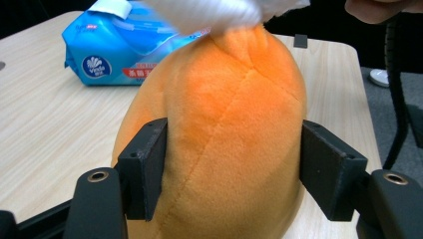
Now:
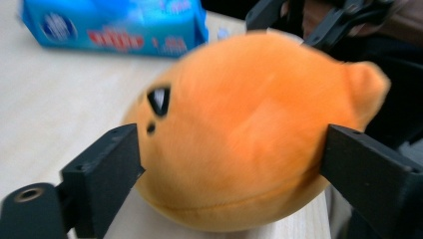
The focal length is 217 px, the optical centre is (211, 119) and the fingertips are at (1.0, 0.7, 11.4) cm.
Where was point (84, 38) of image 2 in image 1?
[120, 75]
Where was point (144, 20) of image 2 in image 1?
[172, 48]
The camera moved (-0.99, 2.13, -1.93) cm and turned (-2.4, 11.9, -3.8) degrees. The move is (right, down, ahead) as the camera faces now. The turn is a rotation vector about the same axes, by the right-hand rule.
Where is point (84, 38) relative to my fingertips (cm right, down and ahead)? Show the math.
In image 1: (120, 75)
Lens distortion: small, but the point shifts too little to triangulate reliably
Estimated depth ~ 25.0 cm
Right of the camera ~ -14.8 cm
Down from the camera ~ -9.5 cm
Offset = (right, down, depth) - fingertips = (-14.8, -9.5, 25.0) - (1.0, 0.7, 11.4) = (-15.8, -10.2, 13.6) cm
Would closing now pinch that exact spot? no
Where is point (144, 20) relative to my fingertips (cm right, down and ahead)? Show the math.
In image 1: (172, 48)
Lens distortion: small, but the point shifts too little to triangulate reliably
Estimated depth ~ 24.6 cm
Right of the camera ~ -7.7 cm
Down from the camera ~ -11.4 cm
Offset = (right, down, depth) - fingertips = (-7.7, -11.4, 24.6) - (1.0, 0.7, 11.4) = (-8.7, -12.1, 13.2) cm
Would closing now pinch that exact spot? no
